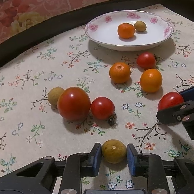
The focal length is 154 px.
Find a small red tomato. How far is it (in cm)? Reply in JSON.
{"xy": [146, 60], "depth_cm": 23.3}
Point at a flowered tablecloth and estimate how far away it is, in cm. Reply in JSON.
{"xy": [12, 116], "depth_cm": 20.7}
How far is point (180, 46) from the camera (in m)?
0.284
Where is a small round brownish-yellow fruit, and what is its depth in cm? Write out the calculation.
Pixel: (114, 151)
Endpoints: (114, 139), (114, 163)
Apparent size = 163 − 139 = 24 px
Real size ≈ 2.5 cm
Distance = focal length × real size / apparent size = 154 × 2.5 / 24 = 16.0 cm
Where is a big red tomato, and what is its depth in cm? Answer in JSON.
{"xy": [74, 103], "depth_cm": 17.3}
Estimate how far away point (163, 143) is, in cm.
17.3
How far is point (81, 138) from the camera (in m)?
0.183
